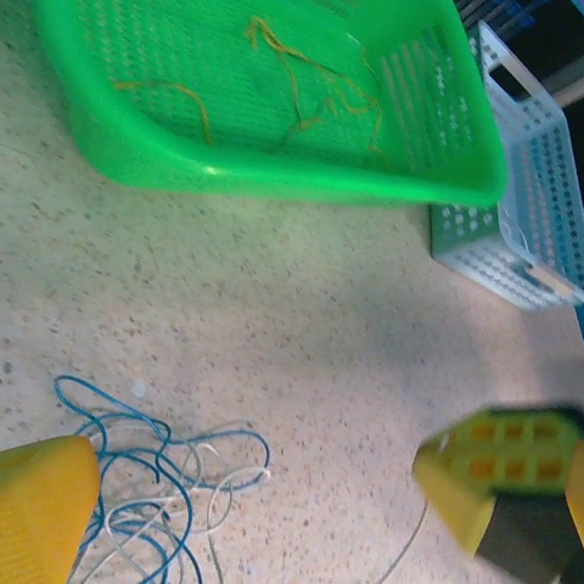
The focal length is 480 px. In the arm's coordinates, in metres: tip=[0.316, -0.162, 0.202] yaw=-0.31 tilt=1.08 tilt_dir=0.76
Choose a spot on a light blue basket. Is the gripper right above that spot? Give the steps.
Light blue basket: at (514, 264)
Where the gripper would land: (65, 481)
Error right in the image ≈ 0.347 m
Error up in the image ≈ 0.209 m
Image right, in the arm's axes = (cos(yaw), sin(yaw)) = (cos(-0.31), sin(-0.31)) = (0.952, -0.305)
Image up, in the arm's axes = (-sin(yaw), cos(yaw)) = (0.305, 0.952)
Move = error right × image right + error up × image up = 0.347 × (0.952, -0.305) + 0.209 × (0.305, 0.952) = (0.394, 0.093) m
Goal = tip + move = (0.316, -0.162) + (0.394, 0.093) = (0.710, -0.069) m
Distance to move = √(0.394² + 0.093²) = 0.405 m
Lined up (within 0.02 m)? 0.405 ≥ 0.02, so no
